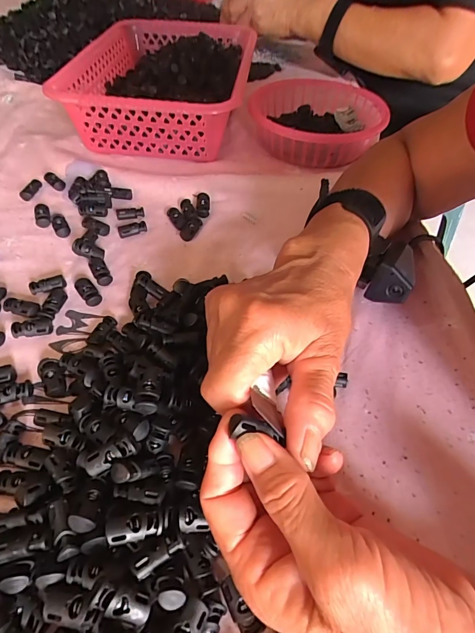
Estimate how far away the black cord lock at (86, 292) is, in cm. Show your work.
Opposite edges: (78, 278), (97, 305)
Actual size ≈ 2.8 cm
Apparent size = √((97 - 78)² + (305 - 278)²) = 33 px
Focal length ≈ 370 px
Distance = focal length · actual size / apparent size = 370 · 2.8 / 33 = 31.4 cm
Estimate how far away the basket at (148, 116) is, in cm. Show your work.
Opposite edges: (42, 91), (244, 91)
Actual size ≈ 27.5 cm
Apparent size = 244 - 42 = 202 px
Distance = focal length · actual size / apparent size = 370 · 27.5 / 202 = 50.4 cm
